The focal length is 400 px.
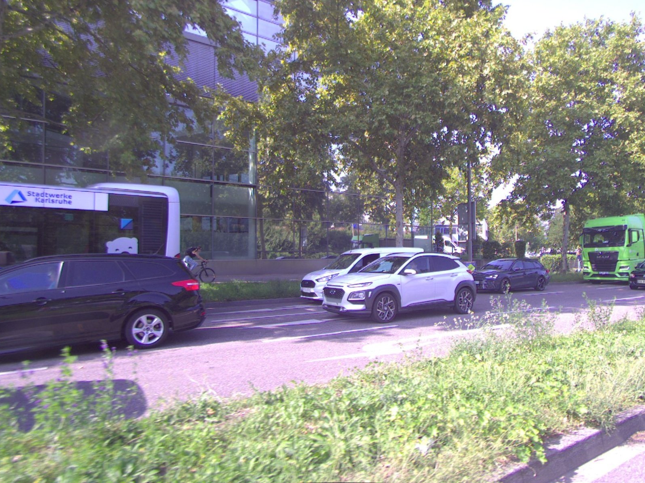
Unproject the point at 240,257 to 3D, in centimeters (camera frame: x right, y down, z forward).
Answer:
(-490, 94, 2430)

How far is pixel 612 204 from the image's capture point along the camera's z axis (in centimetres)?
2774

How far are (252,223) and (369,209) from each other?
19.3 meters

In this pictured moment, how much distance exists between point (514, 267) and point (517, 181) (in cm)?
1173

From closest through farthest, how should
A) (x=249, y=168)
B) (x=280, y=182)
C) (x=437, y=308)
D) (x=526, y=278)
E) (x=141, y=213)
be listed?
1. (x=141, y=213)
2. (x=437, y=308)
3. (x=526, y=278)
4. (x=280, y=182)
5. (x=249, y=168)

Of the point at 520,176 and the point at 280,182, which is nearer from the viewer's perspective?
the point at 280,182

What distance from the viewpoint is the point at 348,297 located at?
8522mm

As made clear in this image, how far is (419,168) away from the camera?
17476 millimetres

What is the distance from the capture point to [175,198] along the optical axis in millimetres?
9359

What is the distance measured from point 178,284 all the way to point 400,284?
15.5 feet

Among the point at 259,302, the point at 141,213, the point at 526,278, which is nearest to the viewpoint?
the point at 141,213

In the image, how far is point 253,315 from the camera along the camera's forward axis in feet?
31.8

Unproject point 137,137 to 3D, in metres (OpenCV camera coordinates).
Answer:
(-5.35, -2.89, 11.87)

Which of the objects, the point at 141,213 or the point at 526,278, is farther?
the point at 526,278

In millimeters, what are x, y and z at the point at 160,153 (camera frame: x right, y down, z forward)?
(-5157, -2682, 13002)

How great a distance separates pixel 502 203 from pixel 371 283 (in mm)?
21389

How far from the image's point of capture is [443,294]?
9648 millimetres

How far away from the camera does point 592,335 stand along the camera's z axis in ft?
17.7

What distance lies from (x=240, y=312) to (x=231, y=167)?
27.8 meters

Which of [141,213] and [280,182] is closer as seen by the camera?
[141,213]

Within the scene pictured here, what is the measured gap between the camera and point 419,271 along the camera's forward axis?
30.8ft

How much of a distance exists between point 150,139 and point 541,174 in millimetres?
19049

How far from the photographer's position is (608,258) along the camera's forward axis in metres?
21.2
